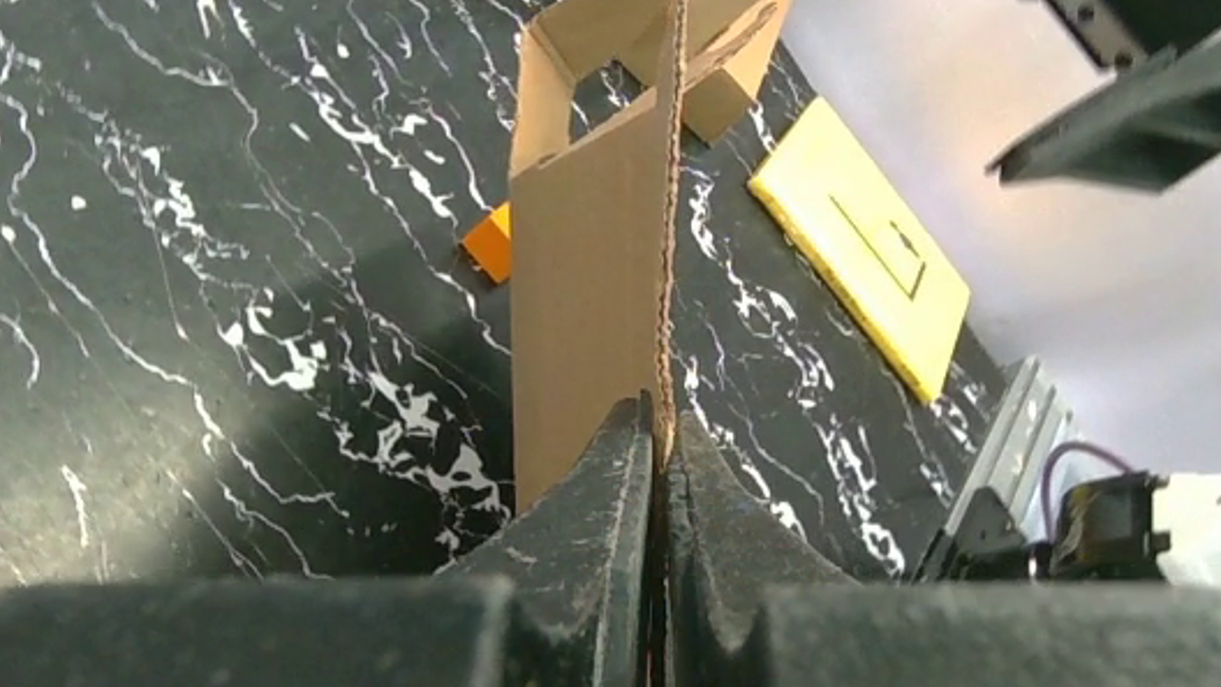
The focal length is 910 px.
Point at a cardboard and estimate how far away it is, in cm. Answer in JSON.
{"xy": [822, 186], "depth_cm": 68.5}
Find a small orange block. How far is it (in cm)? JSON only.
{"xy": [489, 244], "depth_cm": 44.4}
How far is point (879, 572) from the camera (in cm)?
57.3
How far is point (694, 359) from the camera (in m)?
0.538
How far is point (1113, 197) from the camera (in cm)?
74.0
